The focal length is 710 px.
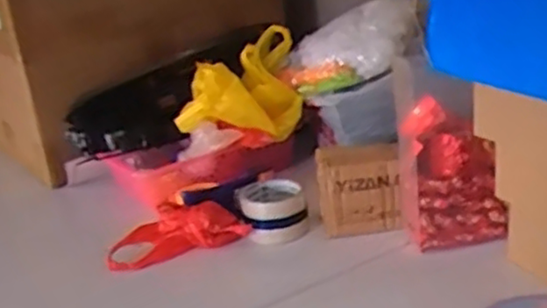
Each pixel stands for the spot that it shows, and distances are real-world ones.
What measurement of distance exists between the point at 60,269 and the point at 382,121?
2.513 feet

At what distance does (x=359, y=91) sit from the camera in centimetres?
110.4

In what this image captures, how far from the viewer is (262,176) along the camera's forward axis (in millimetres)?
1034

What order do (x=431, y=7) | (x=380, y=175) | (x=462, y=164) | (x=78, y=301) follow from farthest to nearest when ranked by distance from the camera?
1. (x=78, y=301)
2. (x=380, y=175)
3. (x=462, y=164)
4. (x=431, y=7)

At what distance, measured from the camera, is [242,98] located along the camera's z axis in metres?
1.108

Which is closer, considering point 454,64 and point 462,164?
point 454,64

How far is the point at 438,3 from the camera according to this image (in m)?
0.711

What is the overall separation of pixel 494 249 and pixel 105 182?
66.3cm

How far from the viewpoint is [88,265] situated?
4.543 feet

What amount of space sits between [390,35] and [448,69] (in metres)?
0.308

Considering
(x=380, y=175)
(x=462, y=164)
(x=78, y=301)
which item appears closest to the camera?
(x=462, y=164)

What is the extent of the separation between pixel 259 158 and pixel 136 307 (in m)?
0.482

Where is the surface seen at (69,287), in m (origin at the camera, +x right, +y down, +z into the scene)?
(-0.413, 0.271, 1.444)

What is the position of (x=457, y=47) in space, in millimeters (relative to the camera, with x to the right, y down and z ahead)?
(192, -111, 732)

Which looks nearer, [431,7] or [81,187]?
[431,7]

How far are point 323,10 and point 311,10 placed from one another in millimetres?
36

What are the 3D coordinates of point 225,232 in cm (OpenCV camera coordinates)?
(-6.4, 10.7, 95.3)

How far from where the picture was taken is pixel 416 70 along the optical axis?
823mm

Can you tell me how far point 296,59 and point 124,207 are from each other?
1.260 ft

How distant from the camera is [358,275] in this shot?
858 mm

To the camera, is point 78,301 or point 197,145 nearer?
point 197,145

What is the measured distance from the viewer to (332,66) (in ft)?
3.535

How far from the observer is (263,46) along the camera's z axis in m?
1.166
